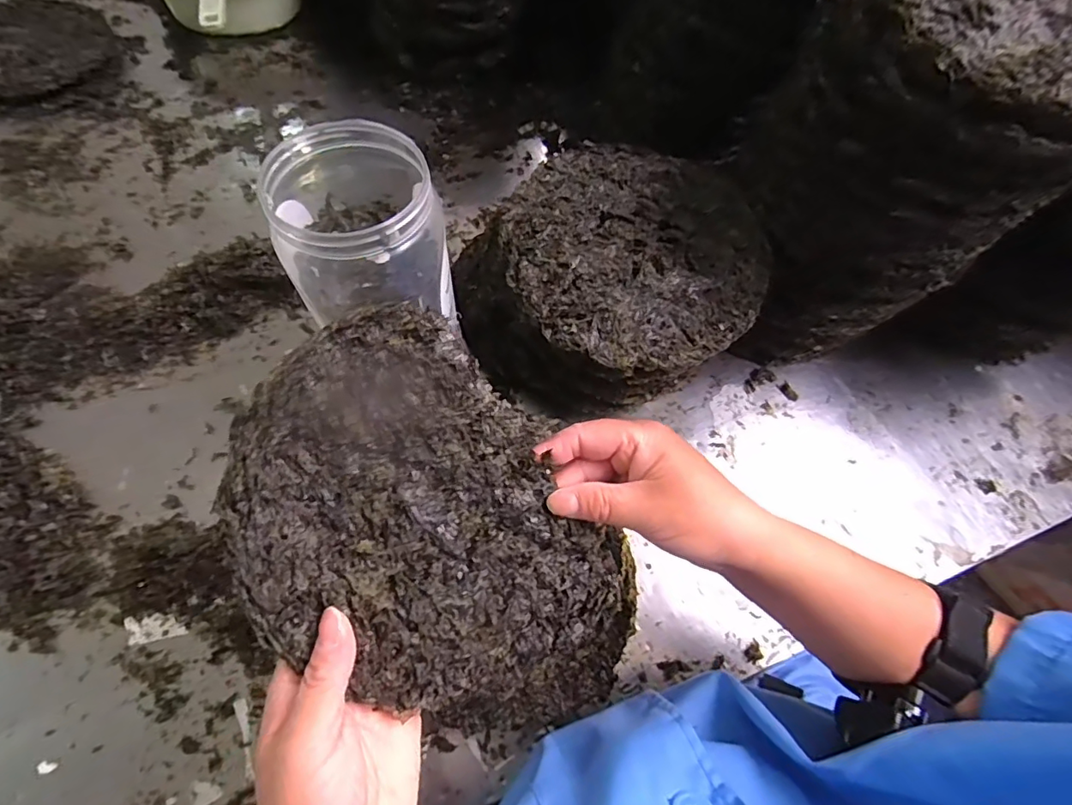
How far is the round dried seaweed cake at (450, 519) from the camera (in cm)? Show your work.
Endpoints: (428, 312), (428, 734)
Physical size ≈ 21.4 cm
Size in pixels = 734 - 312 = 422 px
Focal length ≈ 510 px
Depth = focal length * physical size / size in pixels = 510 * 21.4 / 422 = 25.9 cm
